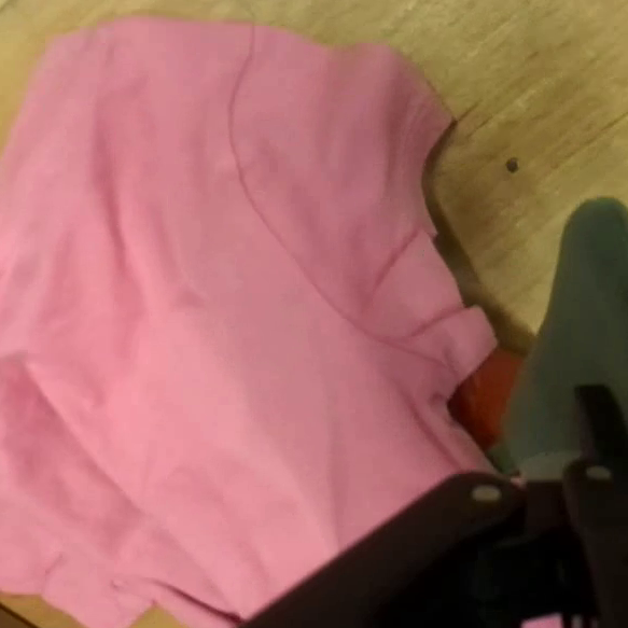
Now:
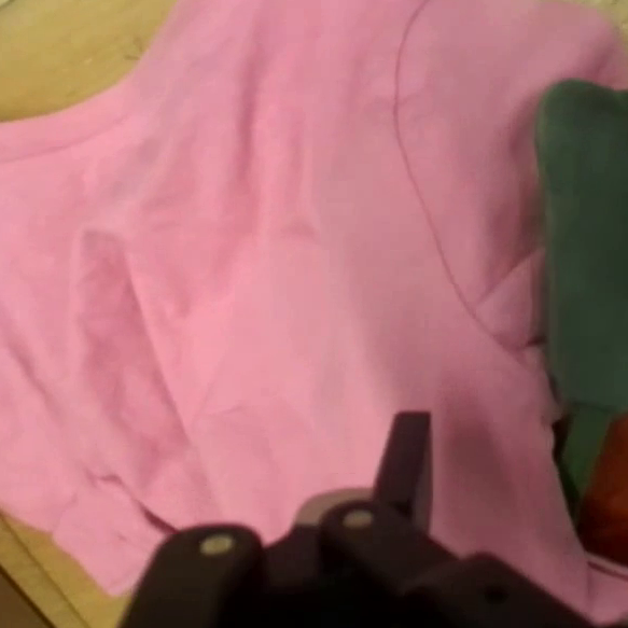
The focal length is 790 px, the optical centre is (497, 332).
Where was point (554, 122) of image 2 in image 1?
moved
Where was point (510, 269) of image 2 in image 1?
moved
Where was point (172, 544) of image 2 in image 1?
on the gripper
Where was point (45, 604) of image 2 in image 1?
out of view
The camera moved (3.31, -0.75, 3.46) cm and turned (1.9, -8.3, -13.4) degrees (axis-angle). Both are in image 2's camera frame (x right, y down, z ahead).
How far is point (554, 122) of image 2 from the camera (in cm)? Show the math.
Match in image 1: it moved, so can't triangulate
Depth ≈ 18.2 cm
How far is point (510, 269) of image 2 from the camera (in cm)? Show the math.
Match in image 1: it moved, so can't triangulate
Depth ≈ 19.7 cm
